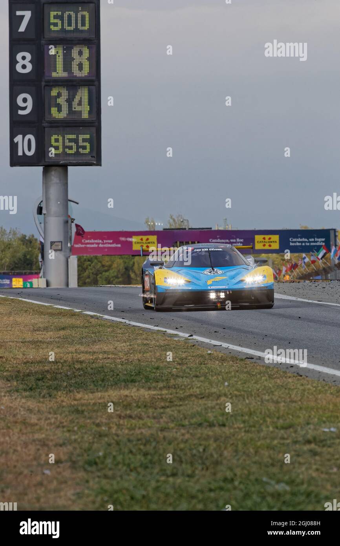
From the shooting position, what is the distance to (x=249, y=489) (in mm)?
4012

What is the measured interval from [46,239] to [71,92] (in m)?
9.03

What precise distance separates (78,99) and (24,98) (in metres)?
2.26

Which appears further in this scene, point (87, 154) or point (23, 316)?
point (87, 154)

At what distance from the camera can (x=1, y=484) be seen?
13.8 ft

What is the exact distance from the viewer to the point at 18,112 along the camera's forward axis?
30078 mm

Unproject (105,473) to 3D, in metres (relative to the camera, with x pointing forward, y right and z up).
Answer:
(4.36, -0.38, -1.17)

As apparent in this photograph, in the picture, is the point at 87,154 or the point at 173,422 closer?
the point at 173,422

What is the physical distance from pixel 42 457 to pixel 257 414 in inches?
74.0

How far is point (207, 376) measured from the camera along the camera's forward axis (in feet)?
25.7

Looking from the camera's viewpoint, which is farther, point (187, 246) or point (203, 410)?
point (187, 246)

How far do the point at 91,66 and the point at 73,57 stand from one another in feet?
2.93

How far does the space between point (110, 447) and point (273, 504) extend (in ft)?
4.83

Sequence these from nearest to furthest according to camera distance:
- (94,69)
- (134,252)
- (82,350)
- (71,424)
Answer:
(71,424) → (82,350) → (94,69) → (134,252)

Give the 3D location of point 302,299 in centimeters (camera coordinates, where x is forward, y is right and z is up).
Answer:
(1944, 344, -68)

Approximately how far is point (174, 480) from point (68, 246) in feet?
109

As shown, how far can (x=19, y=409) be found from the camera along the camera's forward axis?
630cm

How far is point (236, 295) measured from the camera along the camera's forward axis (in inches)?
602

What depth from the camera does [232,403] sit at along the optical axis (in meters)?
6.36

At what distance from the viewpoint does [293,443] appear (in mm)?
4977

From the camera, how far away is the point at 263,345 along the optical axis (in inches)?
417

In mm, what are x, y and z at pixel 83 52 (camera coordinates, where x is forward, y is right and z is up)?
(29719, -3443, 8751)

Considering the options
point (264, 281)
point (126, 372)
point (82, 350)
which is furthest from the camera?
point (264, 281)
